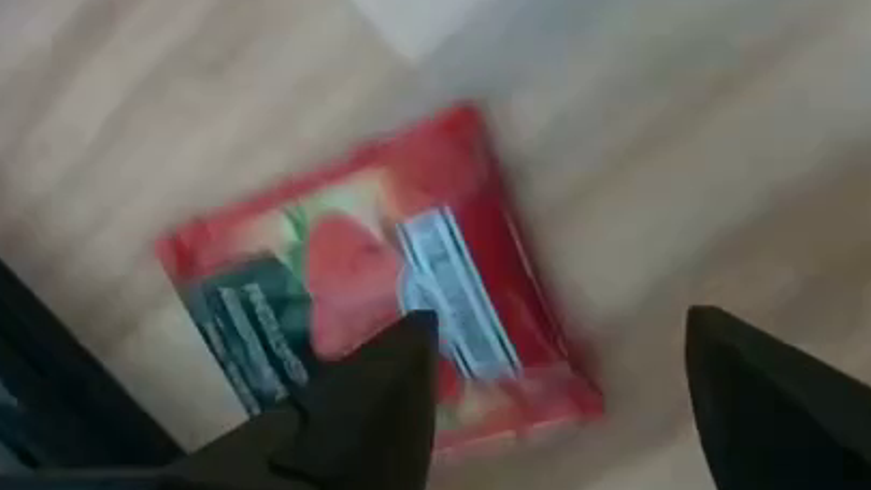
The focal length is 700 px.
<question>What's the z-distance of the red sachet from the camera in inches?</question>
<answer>5.3</answer>
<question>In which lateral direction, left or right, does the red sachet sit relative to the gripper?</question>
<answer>left</answer>
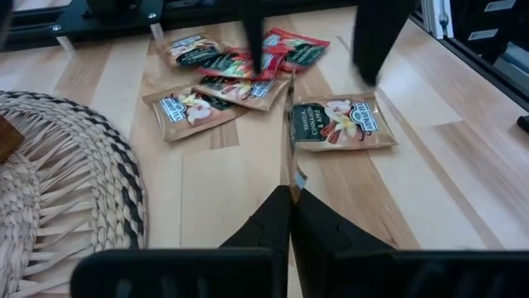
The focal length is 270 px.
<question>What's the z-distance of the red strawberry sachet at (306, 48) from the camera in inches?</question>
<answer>11.3</answer>
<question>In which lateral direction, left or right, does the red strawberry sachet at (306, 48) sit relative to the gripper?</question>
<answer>right</answer>
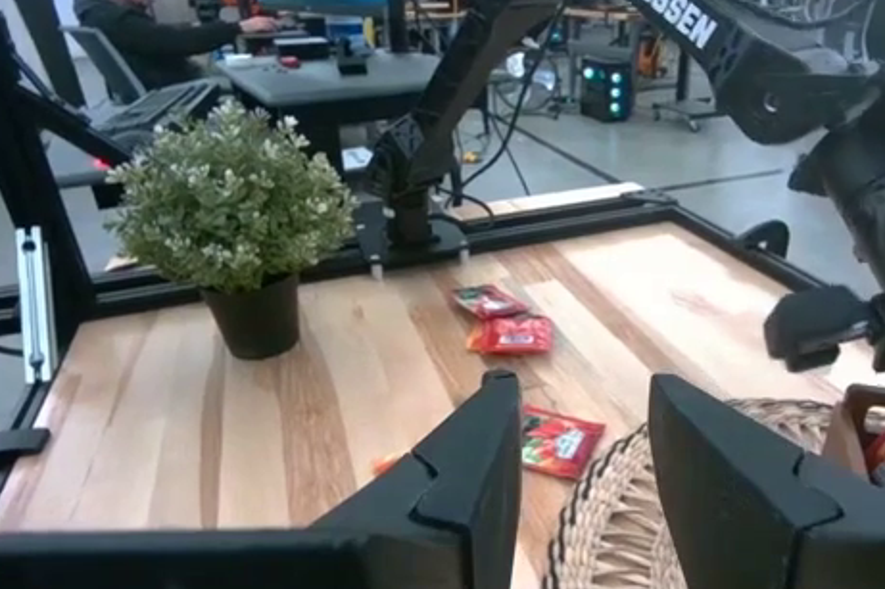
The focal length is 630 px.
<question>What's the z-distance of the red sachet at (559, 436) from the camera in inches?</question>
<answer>18.7</answer>
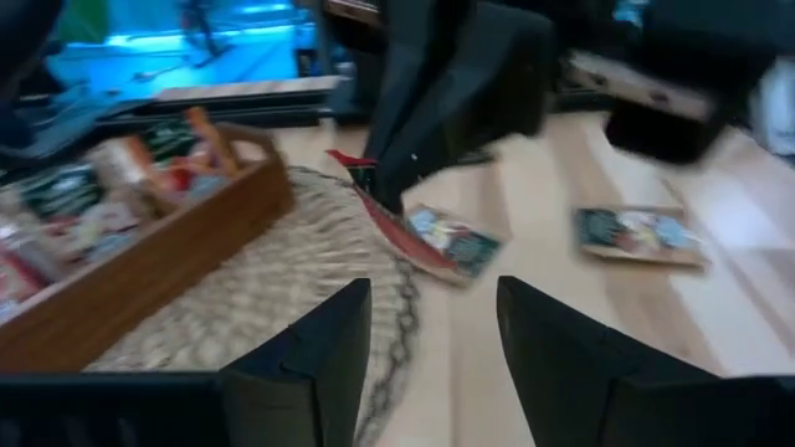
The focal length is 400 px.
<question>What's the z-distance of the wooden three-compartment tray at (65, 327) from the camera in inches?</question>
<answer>8.7</answer>
